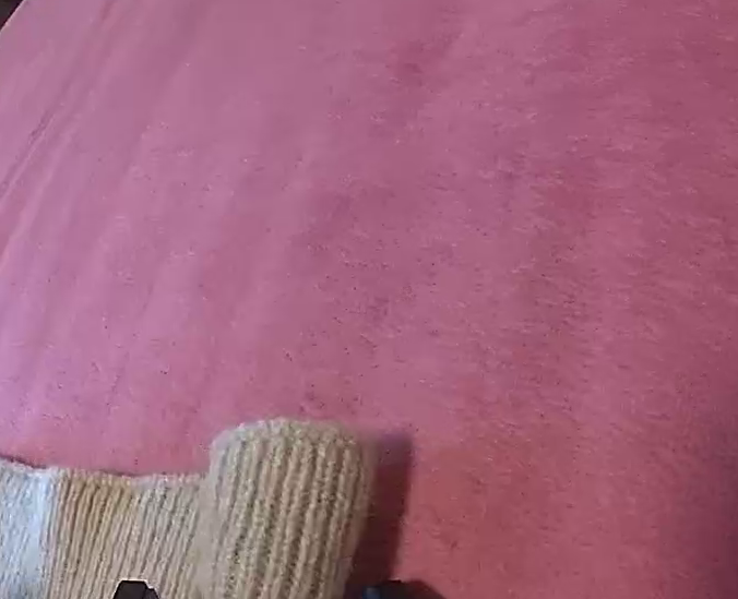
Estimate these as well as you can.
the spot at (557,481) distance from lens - 112 millimetres.
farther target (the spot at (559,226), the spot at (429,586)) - The spot at (559,226).
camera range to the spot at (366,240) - 166 millimetres.
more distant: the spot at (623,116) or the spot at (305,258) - The spot at (305,258).
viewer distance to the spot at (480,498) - 117 millimetres.
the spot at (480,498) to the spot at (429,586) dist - 19 millimetres.
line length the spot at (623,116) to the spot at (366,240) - 70 millimetres.
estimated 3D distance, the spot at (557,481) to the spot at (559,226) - 55 millimetres.
